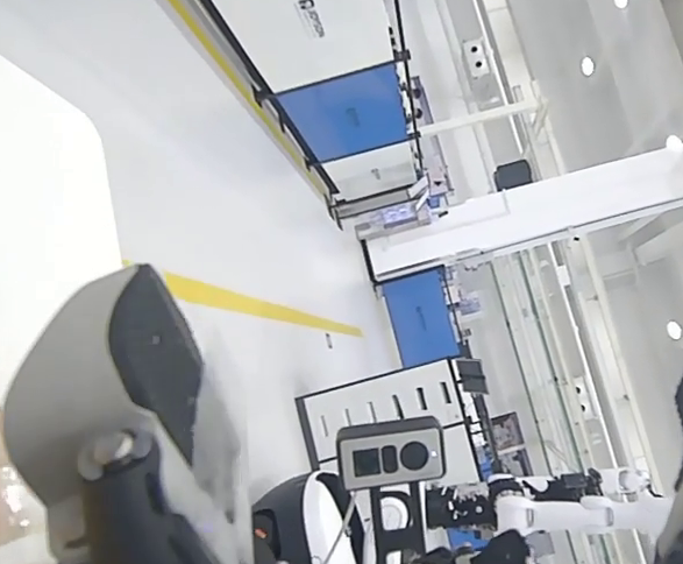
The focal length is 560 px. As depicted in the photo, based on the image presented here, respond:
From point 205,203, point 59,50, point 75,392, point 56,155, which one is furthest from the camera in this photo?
point 205,203

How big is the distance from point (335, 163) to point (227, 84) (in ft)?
5.740

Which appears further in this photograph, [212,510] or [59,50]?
[59,50]

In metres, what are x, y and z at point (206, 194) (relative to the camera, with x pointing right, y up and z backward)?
(-0.606, 0.400, -2.650)

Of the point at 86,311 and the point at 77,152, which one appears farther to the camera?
the point at 77,152

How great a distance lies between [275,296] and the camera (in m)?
3.229

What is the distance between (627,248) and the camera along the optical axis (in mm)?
6336

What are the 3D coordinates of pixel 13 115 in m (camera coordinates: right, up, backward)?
(-0.265, 0.134, -0.489)

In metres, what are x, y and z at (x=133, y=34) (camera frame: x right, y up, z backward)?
(-0.824, 0.981, -2.332)

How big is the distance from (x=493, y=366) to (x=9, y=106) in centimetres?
672.0

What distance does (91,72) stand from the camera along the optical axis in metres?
1.950

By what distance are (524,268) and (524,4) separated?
316.9cm

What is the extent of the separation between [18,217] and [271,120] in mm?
3844

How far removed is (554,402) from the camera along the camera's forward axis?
256.54 inches

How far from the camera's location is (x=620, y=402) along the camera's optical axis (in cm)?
615.0

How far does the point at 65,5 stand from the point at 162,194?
67.9 centimetres

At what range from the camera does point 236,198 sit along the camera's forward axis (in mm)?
3054

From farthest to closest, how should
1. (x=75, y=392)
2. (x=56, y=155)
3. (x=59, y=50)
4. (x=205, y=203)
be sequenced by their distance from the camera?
(x=205, y=203)
(x=59, y=50)
(x=56, y=155)
(x=75, y=392)

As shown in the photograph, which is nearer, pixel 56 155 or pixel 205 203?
pixel 56 155

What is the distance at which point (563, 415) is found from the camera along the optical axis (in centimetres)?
645.8

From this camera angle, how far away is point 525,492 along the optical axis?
6.636 ft

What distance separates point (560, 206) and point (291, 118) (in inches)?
104.37

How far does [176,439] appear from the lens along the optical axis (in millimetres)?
91
